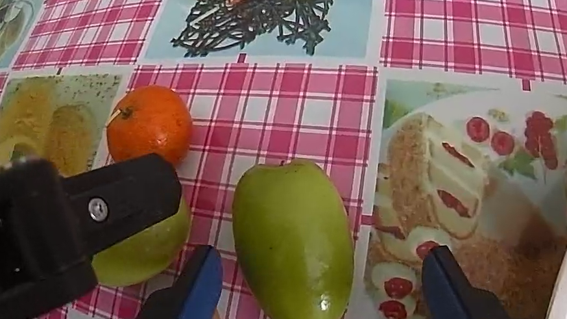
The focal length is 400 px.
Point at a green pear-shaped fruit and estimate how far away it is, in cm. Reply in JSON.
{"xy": [293, 242], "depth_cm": 11.0}
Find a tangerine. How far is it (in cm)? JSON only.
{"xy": [149, 119], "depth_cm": 14.0}
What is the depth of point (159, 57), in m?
0.19
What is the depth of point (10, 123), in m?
0.20
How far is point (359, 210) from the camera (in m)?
0.14
